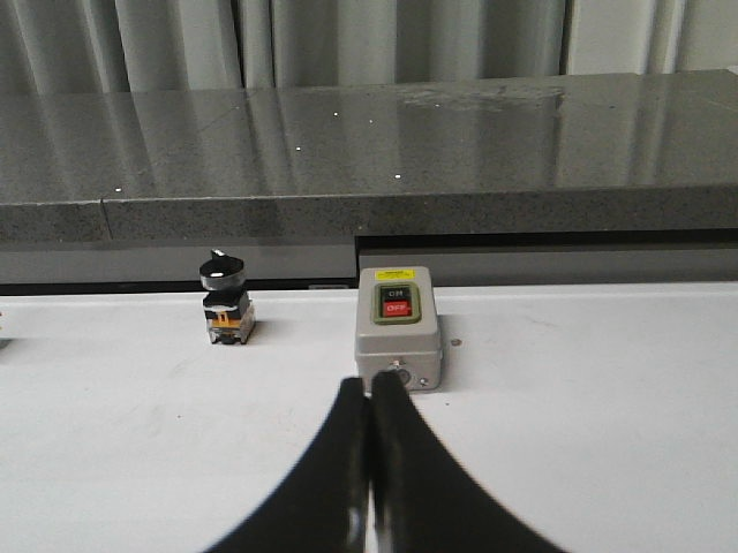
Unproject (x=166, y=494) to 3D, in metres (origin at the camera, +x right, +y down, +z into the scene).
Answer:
(-0.114, 0.134, 0.330)

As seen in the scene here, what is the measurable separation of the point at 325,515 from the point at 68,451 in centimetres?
36.1

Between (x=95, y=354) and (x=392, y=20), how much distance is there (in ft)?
2.58

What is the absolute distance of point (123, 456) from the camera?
35.8 centimetres

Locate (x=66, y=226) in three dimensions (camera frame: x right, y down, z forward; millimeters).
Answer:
(-270, -33, 518)

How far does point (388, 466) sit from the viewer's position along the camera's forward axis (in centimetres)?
8.1

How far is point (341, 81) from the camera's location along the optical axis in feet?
3.60

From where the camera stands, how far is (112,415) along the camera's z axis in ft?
1.29

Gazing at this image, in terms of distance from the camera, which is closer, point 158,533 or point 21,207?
point 158,533

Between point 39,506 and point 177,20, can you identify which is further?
point 177,20

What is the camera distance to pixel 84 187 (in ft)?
1.80

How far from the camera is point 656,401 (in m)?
0.38

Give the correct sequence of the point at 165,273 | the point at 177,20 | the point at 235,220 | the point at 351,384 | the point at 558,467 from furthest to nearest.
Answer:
the point at 177,20
the point at 165,273
the point at 235,220
the point at 558,467
the point at 351,384

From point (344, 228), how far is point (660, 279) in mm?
294

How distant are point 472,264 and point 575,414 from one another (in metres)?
0.19

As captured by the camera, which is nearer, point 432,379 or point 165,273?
point 432,379

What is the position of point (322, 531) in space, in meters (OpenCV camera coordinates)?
(-0.005, 0.030, 0.064)

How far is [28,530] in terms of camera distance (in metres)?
0.31

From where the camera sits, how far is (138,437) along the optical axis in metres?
0.37

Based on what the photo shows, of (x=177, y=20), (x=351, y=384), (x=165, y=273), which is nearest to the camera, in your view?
(x=351, y=384)

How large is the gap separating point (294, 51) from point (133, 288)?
635mm

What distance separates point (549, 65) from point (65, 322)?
0.89 meters

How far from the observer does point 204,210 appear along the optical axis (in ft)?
1.66
